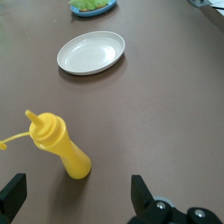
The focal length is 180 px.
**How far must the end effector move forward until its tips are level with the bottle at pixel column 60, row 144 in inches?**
Around 2.5 inches forward.

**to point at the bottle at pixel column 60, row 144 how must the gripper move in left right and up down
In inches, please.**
Move 1.1 inches to the left and 0.5 inches up to align with the bottle at pixel column 60, row 144.

